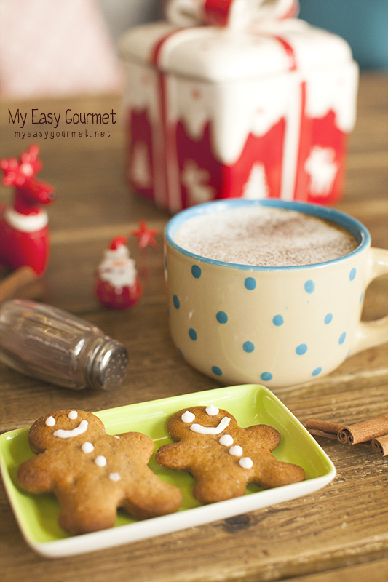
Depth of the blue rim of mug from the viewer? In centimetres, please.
Roughly 52.8 cm from the viewpoint.

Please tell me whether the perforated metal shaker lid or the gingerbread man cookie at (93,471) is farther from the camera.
The perforated metal shaker lid is the more distant one.

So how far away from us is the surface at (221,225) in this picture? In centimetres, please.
50.7 cm, roughly.

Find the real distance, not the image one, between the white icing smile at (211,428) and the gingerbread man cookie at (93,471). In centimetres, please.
The distance is about 6.2 cm.

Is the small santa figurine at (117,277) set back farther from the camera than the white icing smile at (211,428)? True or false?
True

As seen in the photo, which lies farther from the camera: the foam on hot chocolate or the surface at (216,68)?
My answer is the surface at (216,68).

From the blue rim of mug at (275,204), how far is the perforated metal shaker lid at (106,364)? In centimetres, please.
~14.3 cm

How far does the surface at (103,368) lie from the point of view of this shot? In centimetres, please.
Looks like 46.7 cm.

